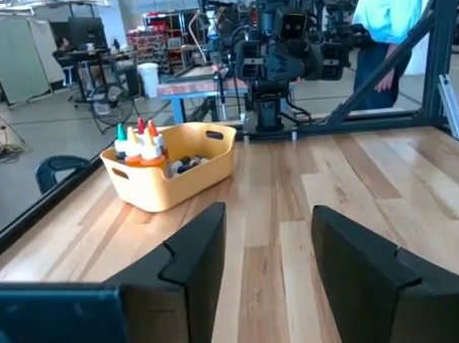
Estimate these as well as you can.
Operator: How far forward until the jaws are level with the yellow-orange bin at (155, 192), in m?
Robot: 0.326
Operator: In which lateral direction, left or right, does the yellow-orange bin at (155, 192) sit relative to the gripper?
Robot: left
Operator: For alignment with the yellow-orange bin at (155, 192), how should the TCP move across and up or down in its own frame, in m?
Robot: left by 0.140 / down by 0.141
